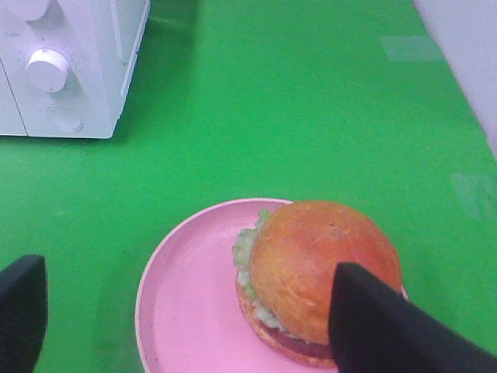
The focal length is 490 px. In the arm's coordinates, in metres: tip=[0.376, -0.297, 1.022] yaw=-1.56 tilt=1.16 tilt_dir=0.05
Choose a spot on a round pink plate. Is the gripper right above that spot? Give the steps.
Round pink plate: at (193, 341)
Going straight down, the gripper lands: below the picture
Error right in the picture ≈ -0.015 m
Error up in the picture ≈ 0.110 m
Picture right, in the arm's axes = (cos(yaw), sin(yaw)) = (cos(-1.56), sin(-1.56)) = (0.011, -1.000)
Picture up, in the arm's axes = (-sin(yaw), cos(yaw)) = (1.000, 0.011)
Move = error right * picture right + error up * picture up = -0.015 * (0.011, -1.000) + 0.110 * (1.000, 0.011) = (0.110, 0.016) m
New position = tip + move = (0.376, -0.297) + (0.110, 0.016) = (0.486, -0.281) m
Length of the move = sqrt(0.110^2 + 0.016^2) = 0.111 m
Lined up (within 0.02 m)? 0.111 >= 0.02, so no
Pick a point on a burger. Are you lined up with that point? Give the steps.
Burger: at (313, 272)
Going straight down, the gripper lands: below the picture
Error right in the picture ≈ 0.065 m
Error up in the picture ≈ 0.109 m
Picture right, in the arm's axes = (cos(yaw), sin(yaw)) = (cos(-1.56), sin(-1.56)) = (0.011, -1.000)
Picture up, in the arm's axes = (-sin(yaw), cos(yaw)) = (1.000, 0.011)
Move = error right * picture right + error up * picture up = 0.065 * (0.011, -1.000) + 0.109 * (1.000, 0.011) = (0.110, -0.064) m
New position = tip + move = (0.376, -0.297) + (0.110, -0.064) = (0.486, -0.361) m
Length of the move = sqrt(0.110^2 + (-0.064)^2) = 0.127 m
Lined up (within 0.02 m)? 0.127 >= 0.02, so no
